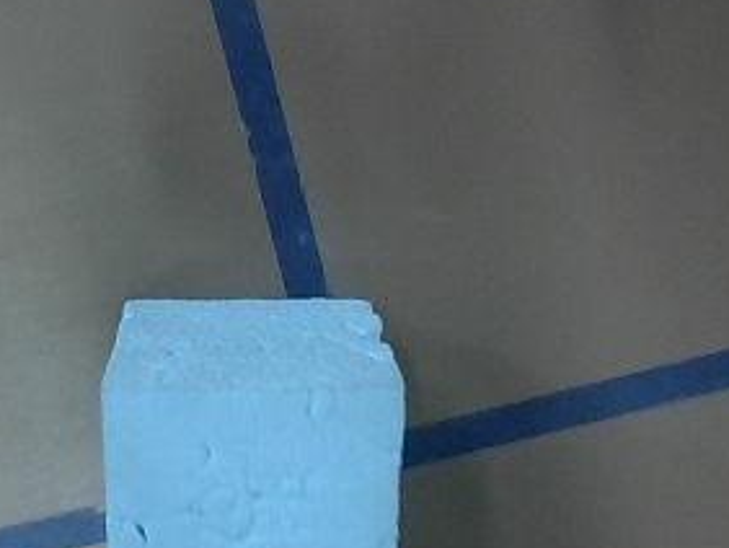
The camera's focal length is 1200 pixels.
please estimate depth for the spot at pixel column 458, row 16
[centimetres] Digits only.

27.3

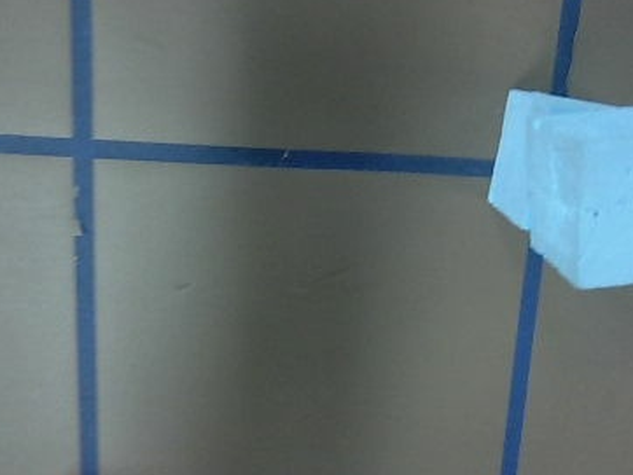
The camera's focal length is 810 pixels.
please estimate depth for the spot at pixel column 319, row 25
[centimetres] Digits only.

41.4

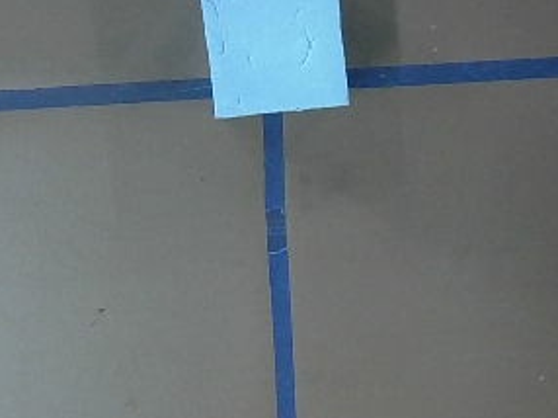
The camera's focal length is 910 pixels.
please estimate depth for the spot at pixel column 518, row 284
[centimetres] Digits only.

47.3

